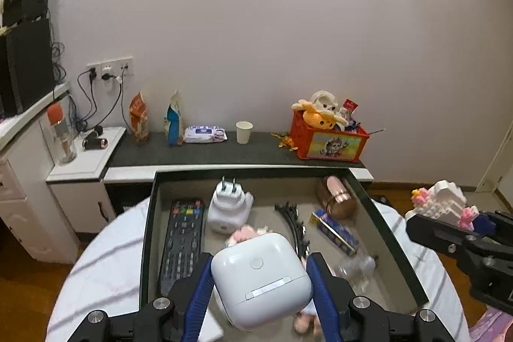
### Ignore everything else; how wide is the white rounded box (inches)? Return JSON.
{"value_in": 1.6}

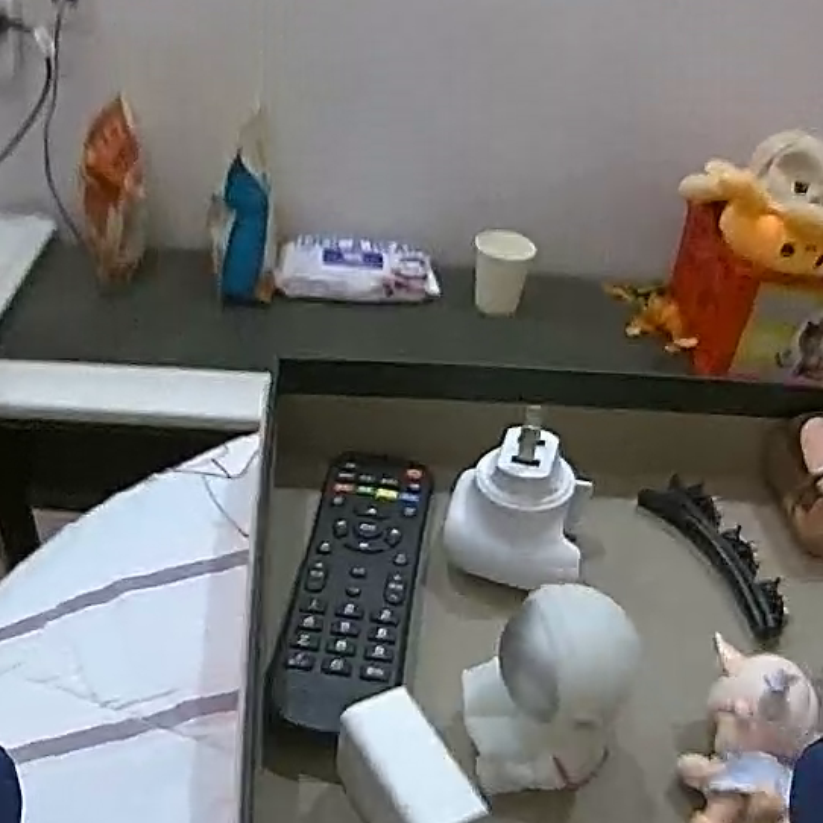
### Ignore everything else; how wide is the white plug adapter (inches)? Return JSON.
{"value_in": 1.9}

